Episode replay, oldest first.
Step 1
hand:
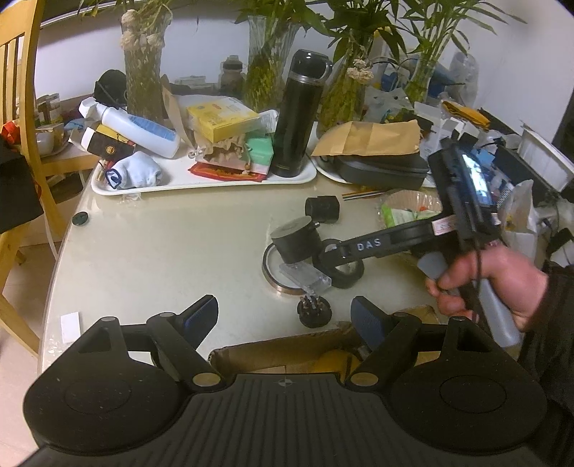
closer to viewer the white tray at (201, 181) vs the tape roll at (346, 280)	tape roll
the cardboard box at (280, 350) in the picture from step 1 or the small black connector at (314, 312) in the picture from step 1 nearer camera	cardboard box
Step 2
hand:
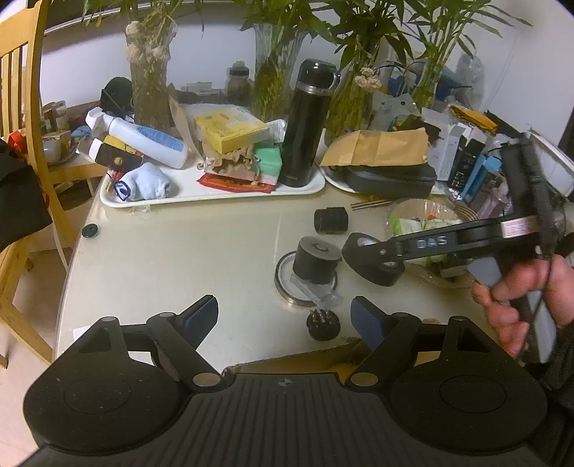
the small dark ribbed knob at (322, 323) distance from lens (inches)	11.8
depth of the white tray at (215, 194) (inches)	17.2
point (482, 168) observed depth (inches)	20.7
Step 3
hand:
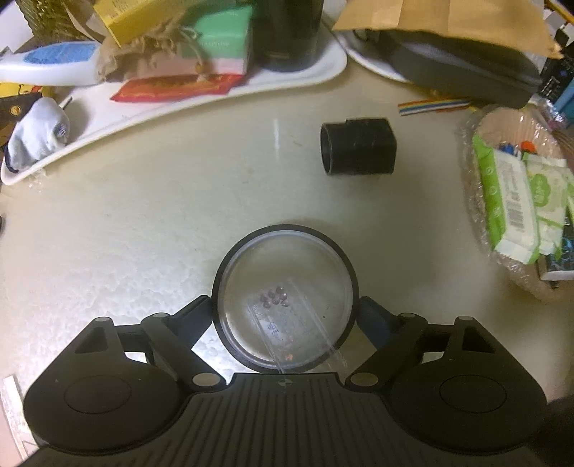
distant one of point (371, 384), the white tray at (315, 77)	white tray at (315, 77)
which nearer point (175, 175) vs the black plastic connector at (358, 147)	black plastic connector at (358, 147)
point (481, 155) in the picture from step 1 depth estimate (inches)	20.6
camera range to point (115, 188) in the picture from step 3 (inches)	7.3
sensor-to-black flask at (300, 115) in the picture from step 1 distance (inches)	16.6
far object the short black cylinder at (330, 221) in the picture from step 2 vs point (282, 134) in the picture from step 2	point (282, 134) in the picture from step 2
